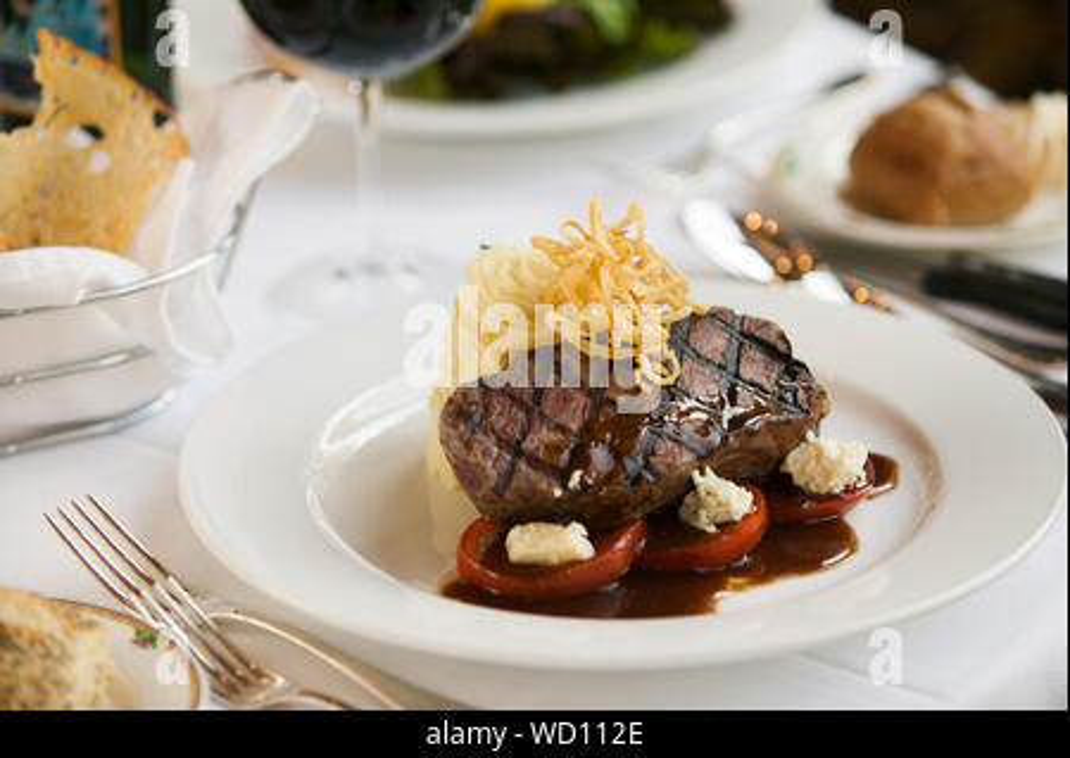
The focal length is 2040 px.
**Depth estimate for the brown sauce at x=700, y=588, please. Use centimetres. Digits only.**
61.0

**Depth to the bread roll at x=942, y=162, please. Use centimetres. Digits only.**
88.3

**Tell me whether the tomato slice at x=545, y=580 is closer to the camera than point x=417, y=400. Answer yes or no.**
Yes

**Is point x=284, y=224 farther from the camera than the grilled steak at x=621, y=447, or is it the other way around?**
point x=284, y=224

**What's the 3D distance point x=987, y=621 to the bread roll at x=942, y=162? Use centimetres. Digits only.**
31.5

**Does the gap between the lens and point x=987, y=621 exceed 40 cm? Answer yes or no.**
Yes

